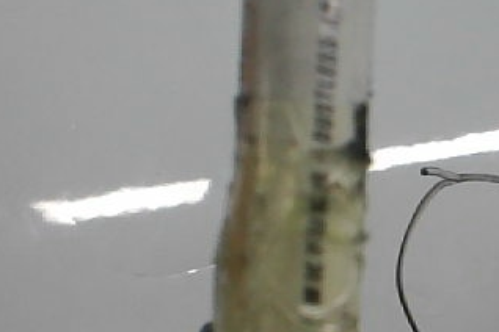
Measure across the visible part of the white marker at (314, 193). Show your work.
Actual span ≈ 1.3 cm
Edge pixels: (231, 188), (365, 197)
Span in pixels = √((365 - 231)² + (197 - 188)²) = 134 px
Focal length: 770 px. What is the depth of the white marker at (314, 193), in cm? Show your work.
Distance = focal length · actual span / span in pixels = 770 · 1.3 / 134 = 7.5 cm
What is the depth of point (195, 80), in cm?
33.3
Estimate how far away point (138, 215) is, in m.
0.322
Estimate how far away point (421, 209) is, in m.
0.381
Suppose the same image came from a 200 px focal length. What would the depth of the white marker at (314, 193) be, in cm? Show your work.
Distance = focal length · actual span / span in pixels = 200 · 1.3 / 134 = 1.9 cm
